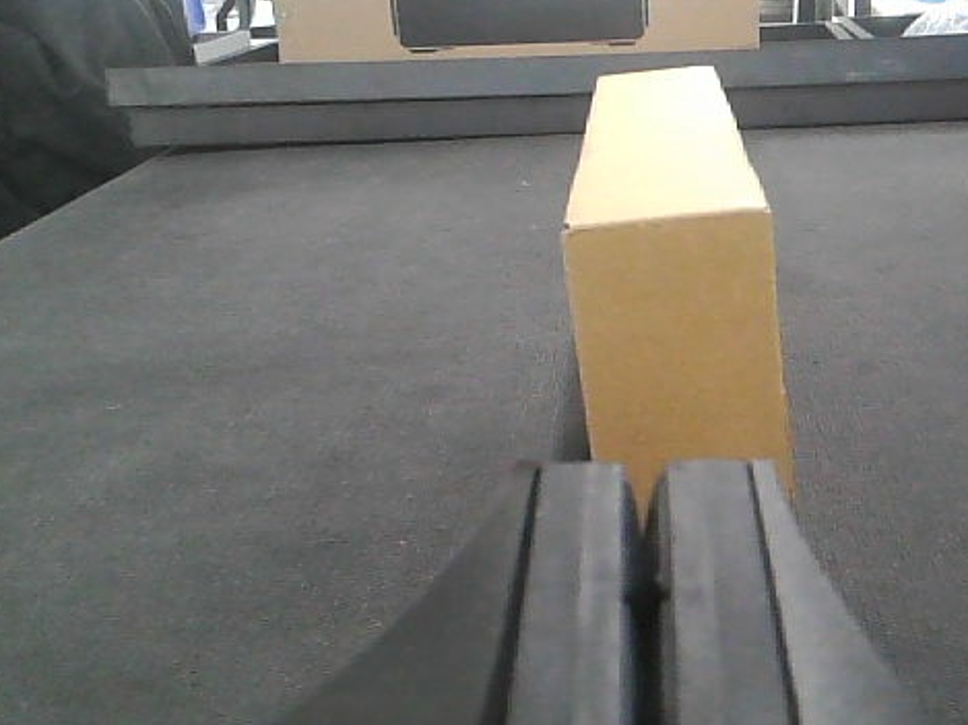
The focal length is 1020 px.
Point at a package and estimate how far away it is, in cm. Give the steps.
Pixel: (671, 286)
Edge pixels: (571, 299), (777, 278)
Size in the image = sqrt((777 - 571)^2 + (299 - 278)^2) = 207 px
Real size ≈ 5.3 cm
Distance = focal length * real size / size in the image = 1020 * 5.3 / 207 = 26.1 cm
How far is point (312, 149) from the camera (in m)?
1.013
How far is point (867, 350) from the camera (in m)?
0.518
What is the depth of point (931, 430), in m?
0.441
